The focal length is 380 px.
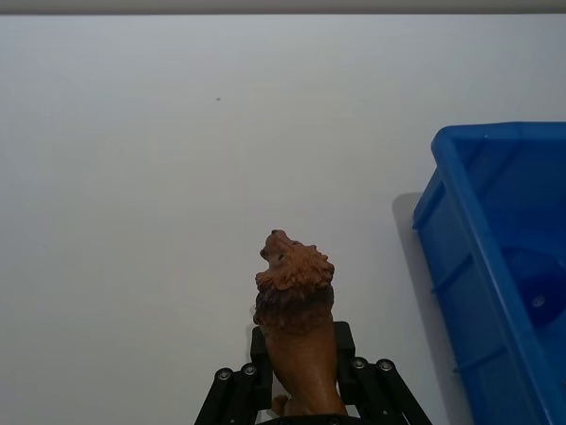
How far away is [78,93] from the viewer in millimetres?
302

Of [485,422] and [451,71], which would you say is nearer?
[485,422]

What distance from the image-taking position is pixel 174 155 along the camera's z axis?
0.900 feet

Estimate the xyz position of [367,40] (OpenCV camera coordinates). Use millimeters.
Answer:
(86, -175, 379)

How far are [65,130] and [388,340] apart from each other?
0.269 meters

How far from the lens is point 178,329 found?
0.675 ft

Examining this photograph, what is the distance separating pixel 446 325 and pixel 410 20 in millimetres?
341

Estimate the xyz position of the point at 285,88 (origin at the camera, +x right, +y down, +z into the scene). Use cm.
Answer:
(0.3, -10.8, 32.6)

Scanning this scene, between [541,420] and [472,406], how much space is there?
6.8cm

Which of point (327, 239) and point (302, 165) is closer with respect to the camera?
point (327, 239)

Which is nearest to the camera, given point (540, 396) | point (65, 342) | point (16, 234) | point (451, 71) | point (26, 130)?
point (540, 396)

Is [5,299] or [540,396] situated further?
[5,299]

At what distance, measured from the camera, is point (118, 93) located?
0.306 m

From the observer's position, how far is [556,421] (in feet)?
0.408

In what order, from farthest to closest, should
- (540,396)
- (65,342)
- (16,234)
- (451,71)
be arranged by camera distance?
(451,71) > (16,234) > (65,342) > (540,396)

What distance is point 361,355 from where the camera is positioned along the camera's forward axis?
0.668 ft

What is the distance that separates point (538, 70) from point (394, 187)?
0.238 meters

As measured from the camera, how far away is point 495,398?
167 mm

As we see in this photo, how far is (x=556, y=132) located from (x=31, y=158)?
0.334 metres

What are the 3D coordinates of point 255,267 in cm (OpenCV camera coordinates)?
(-1.7, 3.4, 23.0)

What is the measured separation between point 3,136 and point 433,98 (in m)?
0.350

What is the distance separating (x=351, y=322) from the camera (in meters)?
0.214

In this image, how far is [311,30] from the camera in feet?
1.251
